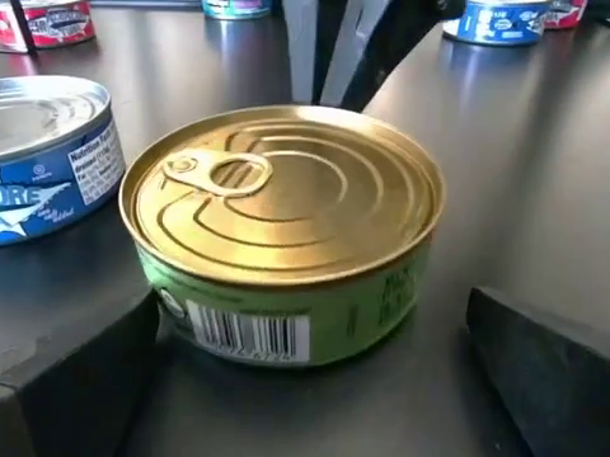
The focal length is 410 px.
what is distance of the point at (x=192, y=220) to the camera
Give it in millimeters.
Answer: Its depth is about 93 mm.
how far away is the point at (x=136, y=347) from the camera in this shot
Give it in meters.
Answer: Around 0.089 m.
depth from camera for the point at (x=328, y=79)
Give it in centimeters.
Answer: It's about 13.8 cm away.
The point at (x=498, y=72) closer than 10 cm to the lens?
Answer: Nope
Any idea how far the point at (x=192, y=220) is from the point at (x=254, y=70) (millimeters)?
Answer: Somewhere around 240 mm.
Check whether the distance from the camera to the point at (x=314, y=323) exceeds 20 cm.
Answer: Nope
